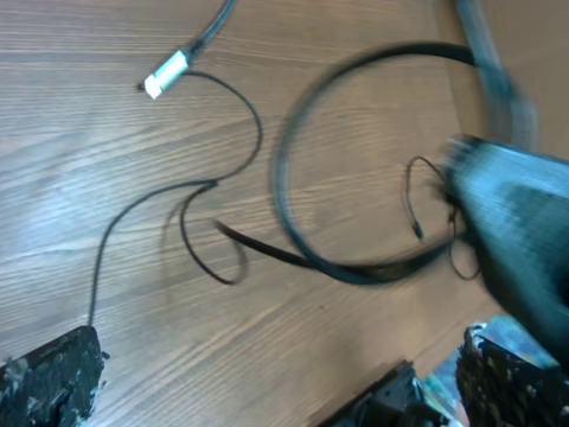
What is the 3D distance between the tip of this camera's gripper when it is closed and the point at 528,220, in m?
0.09

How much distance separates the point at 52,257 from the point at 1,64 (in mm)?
212

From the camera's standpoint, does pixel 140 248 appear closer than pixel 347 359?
Yes

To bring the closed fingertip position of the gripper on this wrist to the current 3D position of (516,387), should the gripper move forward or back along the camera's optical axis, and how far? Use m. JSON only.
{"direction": "back", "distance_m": 0.023}

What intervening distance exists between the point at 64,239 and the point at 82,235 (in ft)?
0.06

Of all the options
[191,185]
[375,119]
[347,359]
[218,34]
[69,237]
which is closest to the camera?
[69,237]

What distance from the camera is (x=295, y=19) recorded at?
0.67 m

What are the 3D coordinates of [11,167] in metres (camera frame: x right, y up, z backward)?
(-0.285, 0.048, -0.399)

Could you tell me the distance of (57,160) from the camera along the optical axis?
1.394 ft

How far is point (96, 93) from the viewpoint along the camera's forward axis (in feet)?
1.50

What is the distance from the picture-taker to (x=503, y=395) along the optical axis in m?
0.08

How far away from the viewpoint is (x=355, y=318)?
0.67 m

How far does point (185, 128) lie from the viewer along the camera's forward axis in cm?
52.0

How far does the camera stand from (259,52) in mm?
610

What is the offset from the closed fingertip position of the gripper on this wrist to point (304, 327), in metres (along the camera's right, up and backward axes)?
(0.031, -0.145, -0.508)

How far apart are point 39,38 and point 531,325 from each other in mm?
522

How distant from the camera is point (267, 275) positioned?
1.880 feet

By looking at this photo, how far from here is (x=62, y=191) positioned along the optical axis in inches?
16.72

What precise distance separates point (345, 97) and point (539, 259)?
0.64 metres

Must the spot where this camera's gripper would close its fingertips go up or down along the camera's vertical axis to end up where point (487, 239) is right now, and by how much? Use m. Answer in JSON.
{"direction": "up", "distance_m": 0.026}

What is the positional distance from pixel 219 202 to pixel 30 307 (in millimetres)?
252

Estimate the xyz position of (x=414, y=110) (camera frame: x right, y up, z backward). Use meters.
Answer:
(0.286, 0.226, -0.849)

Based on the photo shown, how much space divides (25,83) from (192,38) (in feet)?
0.74

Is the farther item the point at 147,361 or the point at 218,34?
the point at 218,34

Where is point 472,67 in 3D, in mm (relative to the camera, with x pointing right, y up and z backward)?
(449, 350, -914)

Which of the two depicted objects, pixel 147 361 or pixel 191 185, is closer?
pixel 147 361

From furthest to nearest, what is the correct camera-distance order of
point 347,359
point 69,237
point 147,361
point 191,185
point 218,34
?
point 347,359, point 218,34, point 191,185, point 147,361, point 69,237
